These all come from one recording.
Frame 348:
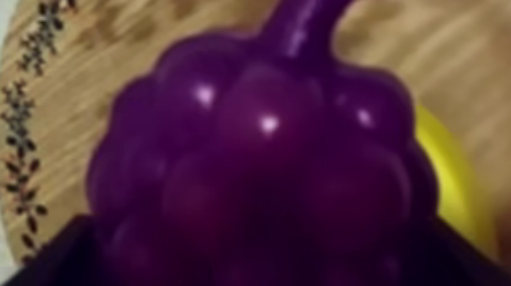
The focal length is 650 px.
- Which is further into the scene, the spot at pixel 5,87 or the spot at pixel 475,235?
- The spot at pixel 5,87.
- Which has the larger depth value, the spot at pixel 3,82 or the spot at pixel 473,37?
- The spot at pixel 3,82.
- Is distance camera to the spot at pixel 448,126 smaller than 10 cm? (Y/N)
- N.
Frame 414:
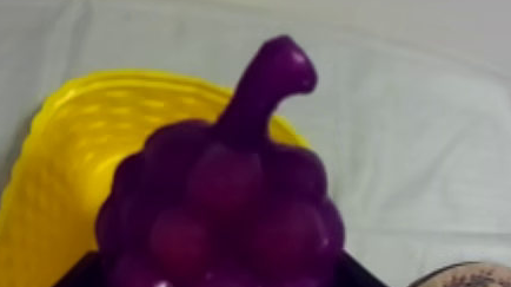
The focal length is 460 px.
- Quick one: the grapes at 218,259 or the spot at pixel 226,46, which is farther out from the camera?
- The spot at pixel 226,46.
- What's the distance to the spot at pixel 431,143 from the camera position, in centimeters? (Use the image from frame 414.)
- Around 47.2 cm.
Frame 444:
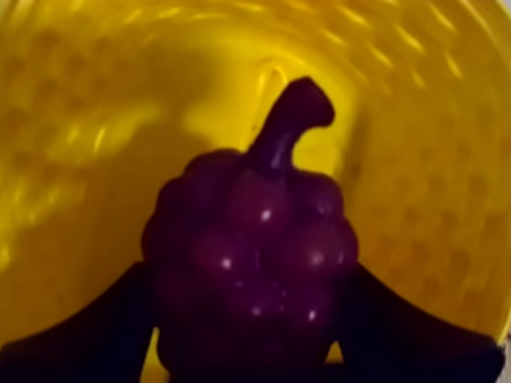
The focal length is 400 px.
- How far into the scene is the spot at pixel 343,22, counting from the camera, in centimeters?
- Around 17.7 cm.
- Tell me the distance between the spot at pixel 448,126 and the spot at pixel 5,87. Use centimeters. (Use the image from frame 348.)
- Around 23.2 cm.
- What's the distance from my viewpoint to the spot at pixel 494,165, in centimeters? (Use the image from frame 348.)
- Around 26.8 cm.
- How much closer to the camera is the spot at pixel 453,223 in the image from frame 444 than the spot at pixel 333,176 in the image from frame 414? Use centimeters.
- 27.9 cm.
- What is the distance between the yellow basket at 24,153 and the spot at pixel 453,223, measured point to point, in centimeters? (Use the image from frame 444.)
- Around 17.5 cm.
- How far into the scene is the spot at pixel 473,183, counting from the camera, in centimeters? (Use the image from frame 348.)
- Around 24.9 cm.
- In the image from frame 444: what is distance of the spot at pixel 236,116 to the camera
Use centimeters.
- Around 21.0 cm.
